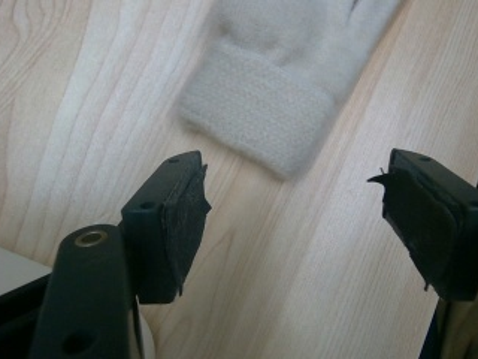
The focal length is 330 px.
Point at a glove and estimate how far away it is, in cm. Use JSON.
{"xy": [269, 86], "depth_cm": 17.2}
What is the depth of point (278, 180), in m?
0.184
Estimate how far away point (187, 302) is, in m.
0.169
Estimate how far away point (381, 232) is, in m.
0.188
